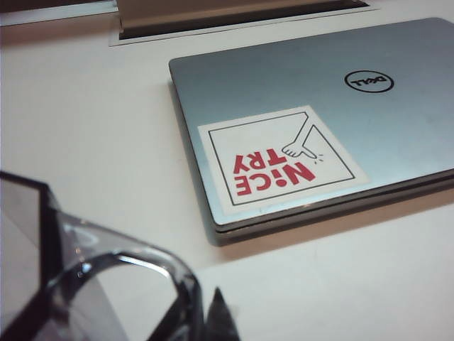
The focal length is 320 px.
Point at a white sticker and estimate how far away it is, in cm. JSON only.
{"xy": [268, 159], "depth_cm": 21.0}
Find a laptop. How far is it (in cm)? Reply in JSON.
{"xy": [311, 129], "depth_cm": 23.1}
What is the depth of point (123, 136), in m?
0.272
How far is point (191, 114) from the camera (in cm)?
25.4
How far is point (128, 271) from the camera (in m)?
0.178
